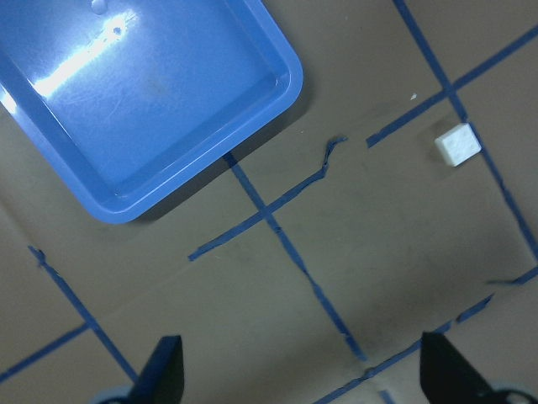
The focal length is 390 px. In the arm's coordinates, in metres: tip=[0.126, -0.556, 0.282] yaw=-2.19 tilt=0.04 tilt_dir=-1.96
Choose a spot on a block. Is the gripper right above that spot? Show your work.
Block: at (458, 145)
Spot straight below the gripper: (272, 227)
Gap right in the image ≈ 0.199 m
Gap up in the image ≈ 0.088 m
Image right, in the arm's axes = (cos(yaw), sin(yaw)) = (cos(-2.19), sin(-2.19)) = (-0.580, -0.814)
Image up, in the arm's axes = (-sin(yaw), cos(yaw)) = (0.814, -0.580)
Move = gap right * image right + gap up * image up = 0.199 * (-0.580, -0.814) + 0.088 * (0.814, -0.580) = (-0.044, -0.213) m
Target = tip + move = (0.126, -0.556) + (-0.044, -0.213) = (0.082, -0.769) m
Distance to move = sqrt((-0.044)^2 + (-0.213)^2) = 0.217 m
Lined up (within 0.02 m)? 0.217 >= 0.02, so no
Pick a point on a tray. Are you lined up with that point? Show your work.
Tray: at (131, 93)
Spot straight below the gripper: (272, 227)
Gap right in the image ≈ -0.148 m
Gap up in the image ≈ 0.150 m
Image right, in the arm's axes = (cos(yaw), sin(yaw)) = (cos(-2.19), sin(-2.19)) = (-0.580, -0.814)
Image up, in the arm's axes = (-sin(yaw), cos(yaw)) = (0.814, -0.580)
Move = gap right * image right + gap up * image up = -0.148 * (-0.580, -0.814) + 0.150 * (0.814, -0.580) = (0.208, 0.033) m
Target = tip + move = (0.126, -0.556) + (0.208, 0.033) = (0.334, -0.523) m
Distance to move = sqrt(0.208^2 + 0.033^2) = 0.211 m
Lined up (within 0.02 m)? 0.211 >= 0.02, so no
